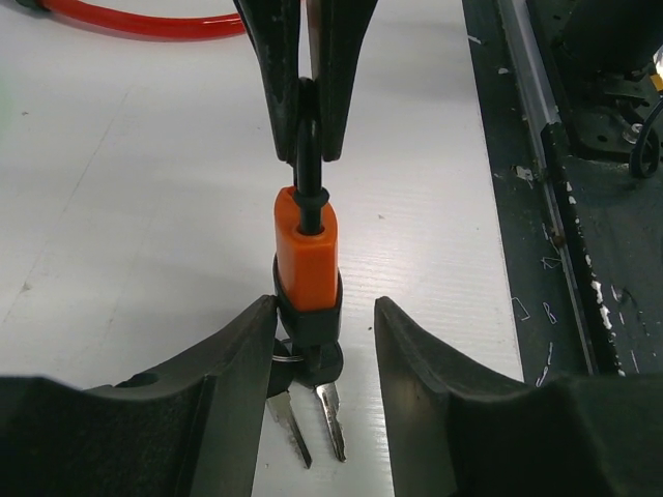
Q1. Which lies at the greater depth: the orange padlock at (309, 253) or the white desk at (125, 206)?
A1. The white desk

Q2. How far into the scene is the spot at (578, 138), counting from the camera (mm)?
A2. 255 mm

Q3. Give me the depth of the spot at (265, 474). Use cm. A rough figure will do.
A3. 16 cm

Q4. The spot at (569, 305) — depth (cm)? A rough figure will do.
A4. 22 cm

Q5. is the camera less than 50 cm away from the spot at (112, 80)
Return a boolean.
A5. True

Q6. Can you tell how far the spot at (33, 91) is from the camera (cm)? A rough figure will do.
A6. 26 cm

